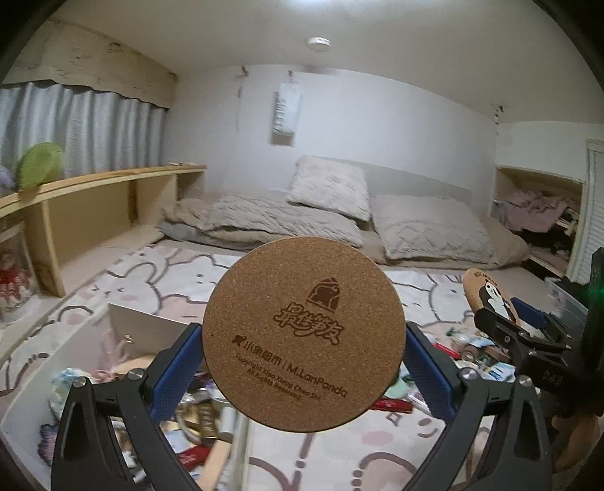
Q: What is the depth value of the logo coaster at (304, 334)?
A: It's 97 millimetres away.
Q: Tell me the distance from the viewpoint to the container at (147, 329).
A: I'd estimate 296 millimetres.
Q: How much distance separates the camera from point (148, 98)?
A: The depth is 821 millimetres.
